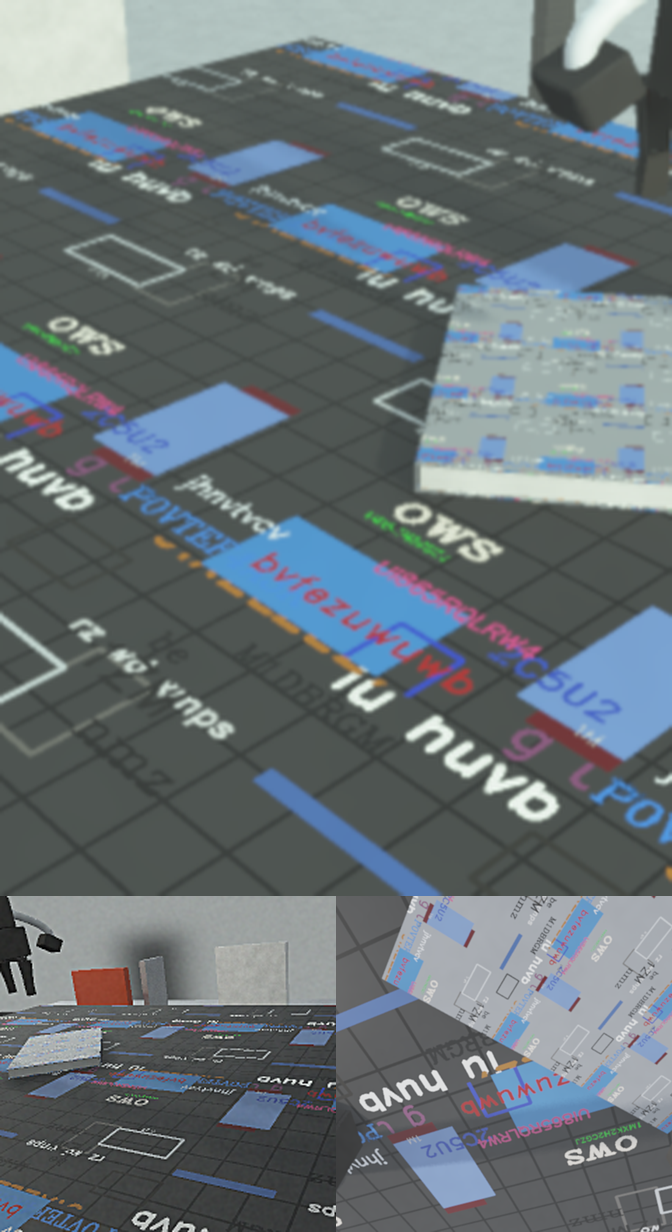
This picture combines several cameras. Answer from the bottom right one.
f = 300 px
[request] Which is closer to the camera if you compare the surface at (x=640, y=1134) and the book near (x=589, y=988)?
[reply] the book near (x=589, y=988)
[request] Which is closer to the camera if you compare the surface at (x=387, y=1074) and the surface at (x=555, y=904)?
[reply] the surface at (x=555, y=904)
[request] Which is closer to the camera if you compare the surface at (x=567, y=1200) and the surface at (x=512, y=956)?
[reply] the surface at (x=512, y=956)
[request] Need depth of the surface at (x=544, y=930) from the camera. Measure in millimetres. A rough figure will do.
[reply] 151 millimeters
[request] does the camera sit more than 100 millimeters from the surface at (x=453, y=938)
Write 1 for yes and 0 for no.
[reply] 1
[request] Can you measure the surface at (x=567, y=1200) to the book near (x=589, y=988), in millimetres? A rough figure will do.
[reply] 205 millimeters
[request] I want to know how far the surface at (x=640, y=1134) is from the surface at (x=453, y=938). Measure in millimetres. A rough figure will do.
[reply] 199 millimeters
